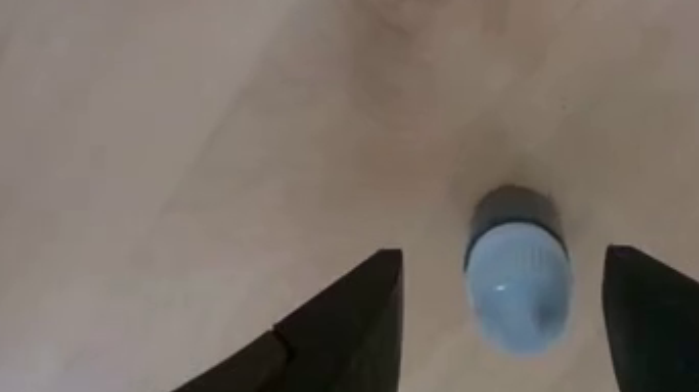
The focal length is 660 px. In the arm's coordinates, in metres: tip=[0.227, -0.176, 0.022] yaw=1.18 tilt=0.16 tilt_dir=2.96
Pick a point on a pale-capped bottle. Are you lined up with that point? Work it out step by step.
Pale-capped bottle: at (518, 273)
Going straight down, the gripper lands at: (481, 253)
Gap right in the image ≈ 0.006 m
Gap up in the image ≈ -0.002 m
Image right, in the arm's axes = (cos(yaw), sin(yaw)) = (cos(1.18), sin(1.18)) = (0.381, 0.925)
Image up, in the arm's axes = (-sin(yaw), cos(yaw)) = (-0.925, 0.381)
Move = gap right * image right + gap up * image up = 0.006 * (0.381, 0.925) + (-0.002) * (-0.925, 0.381) = (0.004, 0.005) m
Goal = tip + move = (0.227, -0.176) + (0.004, 0.005) = (0.231, -0.171) m
Length of the move = sqrt(0.004^2 + 0.005^2) = 0.006 m
Lined up (within 0.02 m)? 0.006 < 0.02, so yes
